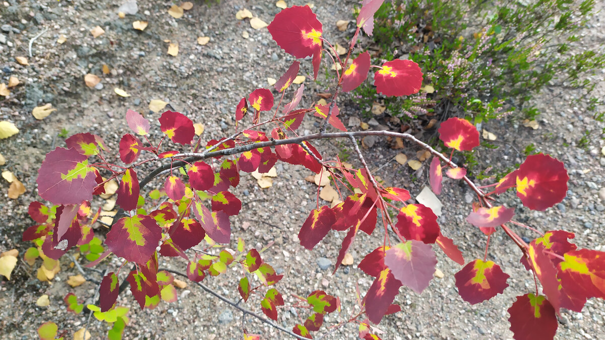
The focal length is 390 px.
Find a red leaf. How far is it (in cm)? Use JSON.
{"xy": [66, 177], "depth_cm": 37.5}
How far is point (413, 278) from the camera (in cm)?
31.4
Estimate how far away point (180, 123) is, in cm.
46.8
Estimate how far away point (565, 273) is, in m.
0.324
